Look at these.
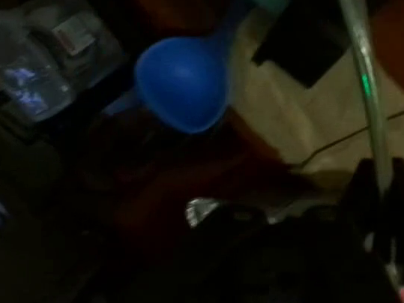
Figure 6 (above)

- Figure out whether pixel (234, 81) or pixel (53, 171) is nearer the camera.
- pixel (234, 81)
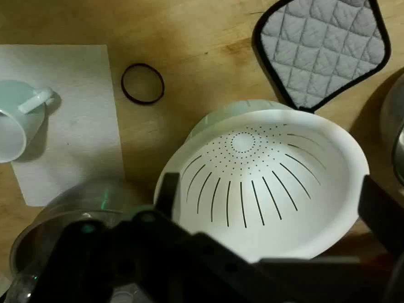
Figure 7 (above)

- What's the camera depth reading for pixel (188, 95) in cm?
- 49.1 cm
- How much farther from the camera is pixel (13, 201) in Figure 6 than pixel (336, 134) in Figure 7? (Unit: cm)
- 297.7 cm
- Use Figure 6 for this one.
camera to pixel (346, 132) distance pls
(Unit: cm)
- 46.4 cm
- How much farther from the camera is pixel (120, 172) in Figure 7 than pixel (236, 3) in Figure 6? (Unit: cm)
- 12.0 cm
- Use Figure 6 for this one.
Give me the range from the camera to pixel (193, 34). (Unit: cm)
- 49.4 cm
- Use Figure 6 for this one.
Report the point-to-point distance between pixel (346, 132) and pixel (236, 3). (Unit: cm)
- 14.3 cm
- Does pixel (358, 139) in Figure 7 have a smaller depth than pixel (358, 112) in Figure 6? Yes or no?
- no
